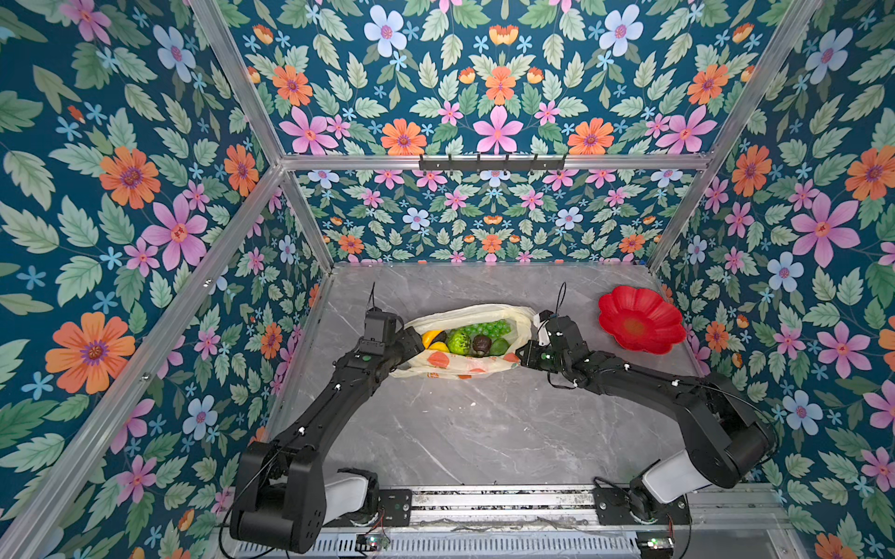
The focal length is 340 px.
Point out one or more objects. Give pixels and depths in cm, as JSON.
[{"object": "red flower-shaped plate", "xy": [641, 319], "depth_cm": 108.7}, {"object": "black hook rack", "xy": [535, 165], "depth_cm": 93.5}, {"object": "aluminium base rail", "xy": [552, 523], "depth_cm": 73.7}]
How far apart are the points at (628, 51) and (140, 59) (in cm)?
93.7
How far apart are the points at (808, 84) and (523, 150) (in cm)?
60.0
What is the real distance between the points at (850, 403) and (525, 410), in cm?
62.9
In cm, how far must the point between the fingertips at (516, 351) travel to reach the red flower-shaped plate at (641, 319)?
46.0
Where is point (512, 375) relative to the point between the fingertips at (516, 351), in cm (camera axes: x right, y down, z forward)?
-0.5, 7.8, 5.6
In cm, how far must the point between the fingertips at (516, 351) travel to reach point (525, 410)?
15.6
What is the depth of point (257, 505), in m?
0.422
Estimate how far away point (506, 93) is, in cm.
82.6
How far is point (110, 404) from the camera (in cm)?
51.1
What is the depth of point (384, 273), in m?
1.219
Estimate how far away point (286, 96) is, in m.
0.826
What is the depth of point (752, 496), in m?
0.790
